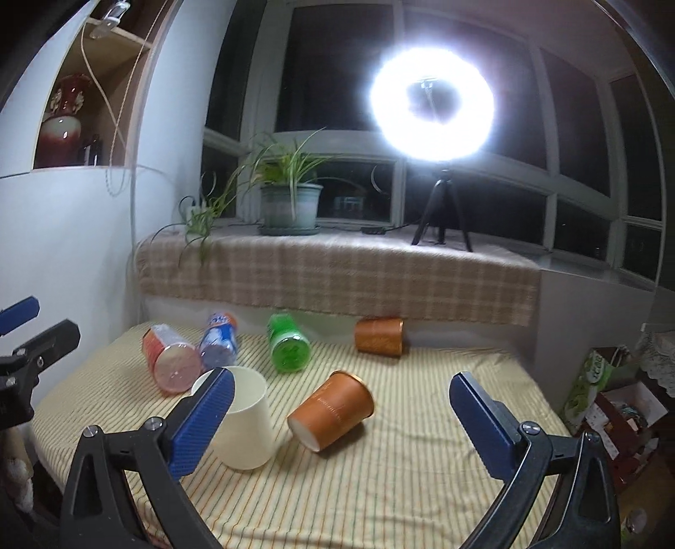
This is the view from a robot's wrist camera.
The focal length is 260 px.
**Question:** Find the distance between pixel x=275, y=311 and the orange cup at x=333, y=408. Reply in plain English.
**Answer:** distance from pixel x=275, y=311 to the orange cup at x=333, y=408 is roughly 28.9 cm

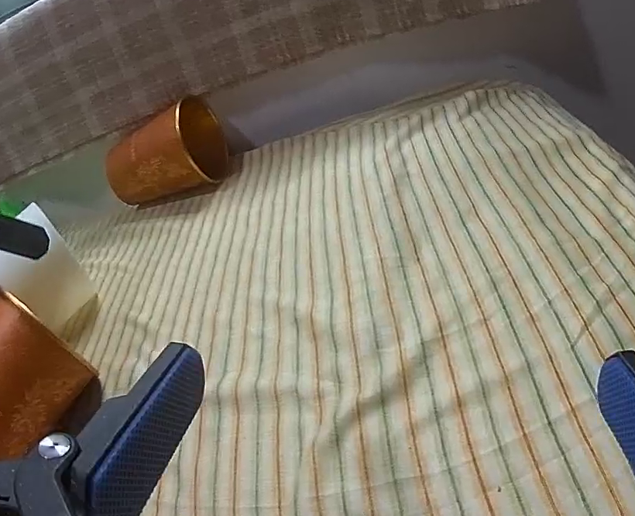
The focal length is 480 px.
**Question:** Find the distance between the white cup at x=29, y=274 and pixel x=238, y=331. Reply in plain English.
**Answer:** distance from the white cup at x=29, y=274 to pixel x=238, y=331 is roughly 13.5 cm

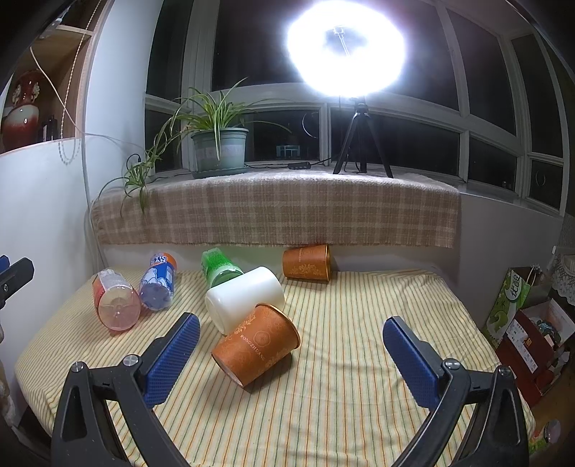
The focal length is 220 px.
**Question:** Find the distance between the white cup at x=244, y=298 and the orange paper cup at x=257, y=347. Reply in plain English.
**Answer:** distance from the white cup at x=244, y=298 to the orange paper cup at x=257, y=347 is roughly 8.2 cm

